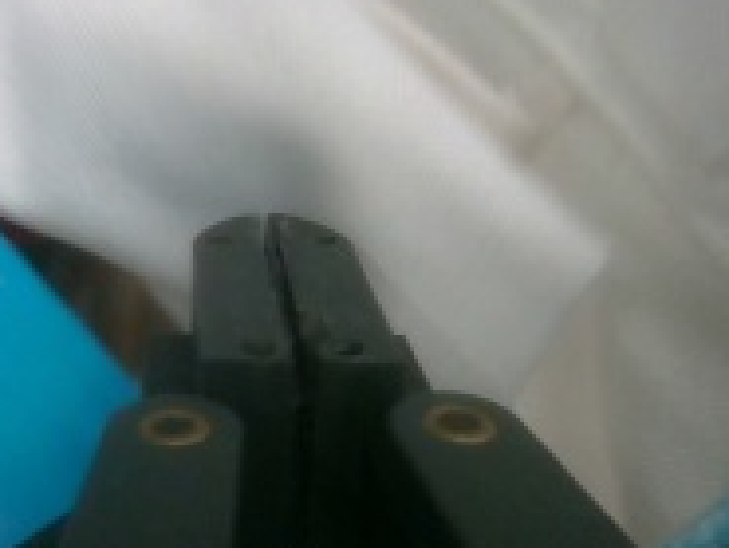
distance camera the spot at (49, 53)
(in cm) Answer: 10.9 centimetres.
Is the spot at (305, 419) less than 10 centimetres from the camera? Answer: Yes.
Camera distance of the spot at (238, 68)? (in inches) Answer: 4.4 inches.
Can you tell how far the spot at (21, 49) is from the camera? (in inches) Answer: 4.2 inches.
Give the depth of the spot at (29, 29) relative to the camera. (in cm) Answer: 10.8 centimetres.
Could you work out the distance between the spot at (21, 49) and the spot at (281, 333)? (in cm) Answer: 5.8 centimetres.
